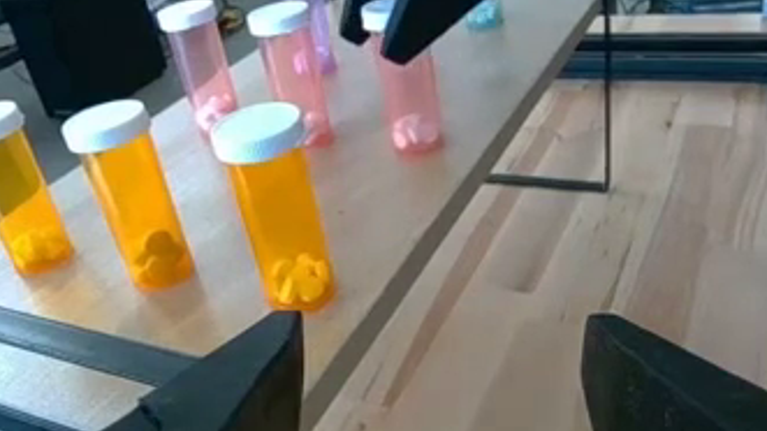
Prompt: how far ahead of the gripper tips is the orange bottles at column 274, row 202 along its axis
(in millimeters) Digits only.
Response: 110

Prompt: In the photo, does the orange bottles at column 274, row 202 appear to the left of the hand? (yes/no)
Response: Yes

